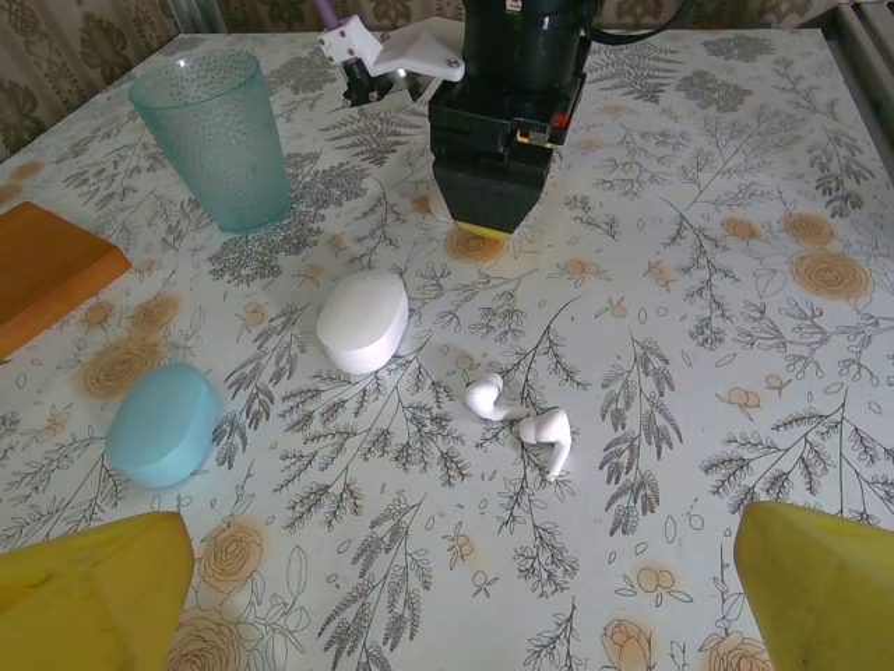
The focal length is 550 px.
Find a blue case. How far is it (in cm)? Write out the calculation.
Location: (165, 425)
Edge pixels: (137, 483), (195, 367)
Size in the image = √((195 − 137)² + (483 − 367)²) = 130 px
Real size ≈ 5.8 cm
Depth = focal length × real size ÷ size in the image = 550 × 5.8 ÷ 130 = 24.5 cm
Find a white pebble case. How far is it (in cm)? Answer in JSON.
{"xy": [362, 320], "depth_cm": 27.5}
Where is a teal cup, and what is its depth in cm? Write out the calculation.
Location: (217, 136)
Edge pixels: (169, 162), (276, 122)
Size in the image = √((276 − 169)² + (162 − 122)²) = 114 px
Real size ≈ 6.9 cm
Depth = focal length × real size ÷ size in the image = 550 × 6.9 ÷ 114 = 33.3 cm
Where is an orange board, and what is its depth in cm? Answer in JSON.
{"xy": [42, 266], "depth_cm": 34.8}
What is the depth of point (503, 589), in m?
0.21
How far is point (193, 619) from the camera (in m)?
0.21
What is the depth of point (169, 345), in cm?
31.3
